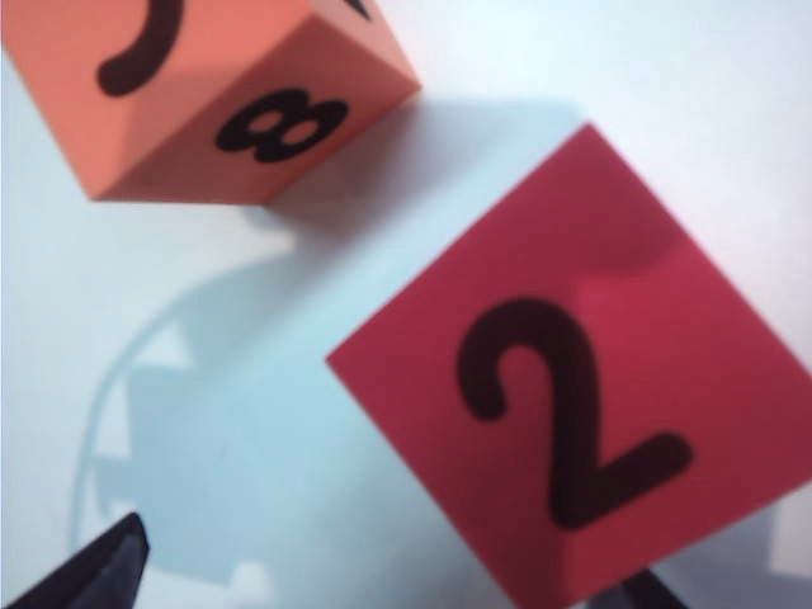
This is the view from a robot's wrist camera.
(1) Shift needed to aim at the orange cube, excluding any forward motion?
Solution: left by 1.1 inches, up by 2.5 inches
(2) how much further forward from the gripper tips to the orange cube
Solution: approximately 1.0 inches
